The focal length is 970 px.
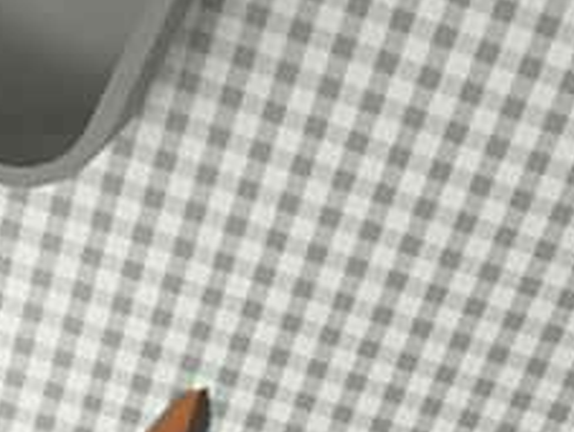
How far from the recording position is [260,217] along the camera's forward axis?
31.9 cm

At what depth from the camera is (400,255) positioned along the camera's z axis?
0.32 meters

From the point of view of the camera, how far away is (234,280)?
13.00 inches

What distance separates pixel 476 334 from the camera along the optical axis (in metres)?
0.32

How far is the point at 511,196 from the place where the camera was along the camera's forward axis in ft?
0.99

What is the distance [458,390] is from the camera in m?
0.33

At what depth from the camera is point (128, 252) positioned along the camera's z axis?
1.090 ft
